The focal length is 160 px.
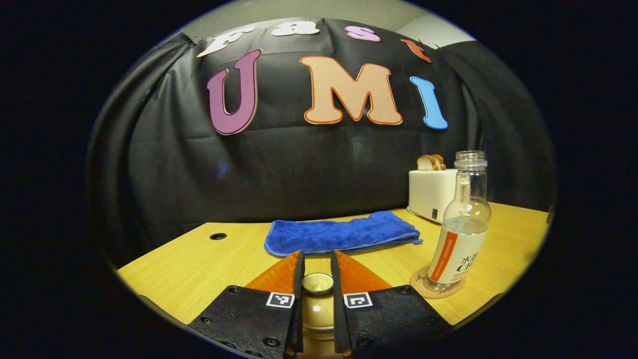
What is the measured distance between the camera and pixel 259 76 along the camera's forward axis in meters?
0.39

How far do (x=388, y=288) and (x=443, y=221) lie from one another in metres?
0.12

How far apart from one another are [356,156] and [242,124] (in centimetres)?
36.2

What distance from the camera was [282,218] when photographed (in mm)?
509

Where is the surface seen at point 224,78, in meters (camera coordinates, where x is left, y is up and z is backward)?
(0.320, 0.409, -0.359)

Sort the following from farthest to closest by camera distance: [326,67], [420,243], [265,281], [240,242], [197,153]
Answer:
1. [197,153]
2. [326,67]
3. [240,242]
4. [420,243]
5. [265,281]

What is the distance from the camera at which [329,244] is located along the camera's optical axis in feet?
0.89

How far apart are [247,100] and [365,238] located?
1.569 feet

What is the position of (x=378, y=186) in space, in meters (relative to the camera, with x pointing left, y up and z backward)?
(-0.200, -0.010, -0.499)

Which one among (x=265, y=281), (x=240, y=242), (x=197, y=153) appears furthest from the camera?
(x=197, y=153)

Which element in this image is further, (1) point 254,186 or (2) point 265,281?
(1) point 254,186

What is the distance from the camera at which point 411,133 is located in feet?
1.55

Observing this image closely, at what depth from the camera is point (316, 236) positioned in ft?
0.98

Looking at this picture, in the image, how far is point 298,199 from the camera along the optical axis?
1.629ft

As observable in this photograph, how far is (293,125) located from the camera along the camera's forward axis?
438 millimetres

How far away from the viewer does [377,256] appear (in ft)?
0.83

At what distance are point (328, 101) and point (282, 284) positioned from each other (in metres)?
0.49

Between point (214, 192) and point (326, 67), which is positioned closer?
point (326, 67)

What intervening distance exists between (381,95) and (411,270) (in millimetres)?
560

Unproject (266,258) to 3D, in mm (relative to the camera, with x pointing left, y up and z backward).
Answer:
(103, -170, -277)

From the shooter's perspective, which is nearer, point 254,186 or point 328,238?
point 328,238

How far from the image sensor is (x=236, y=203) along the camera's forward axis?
0.48m

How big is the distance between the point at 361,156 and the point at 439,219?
314mm
